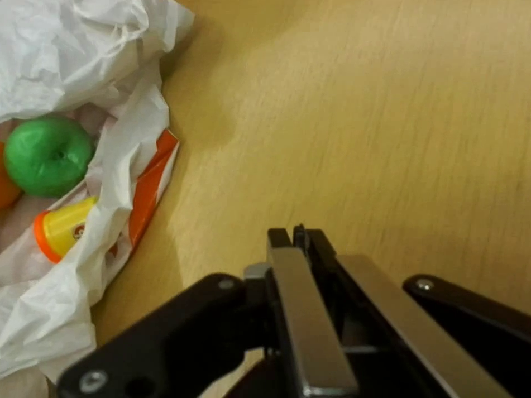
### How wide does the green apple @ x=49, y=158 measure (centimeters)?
8.1

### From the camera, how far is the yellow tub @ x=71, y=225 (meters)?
0.349

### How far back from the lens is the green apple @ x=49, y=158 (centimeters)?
37.1

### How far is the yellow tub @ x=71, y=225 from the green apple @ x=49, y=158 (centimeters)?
6.9

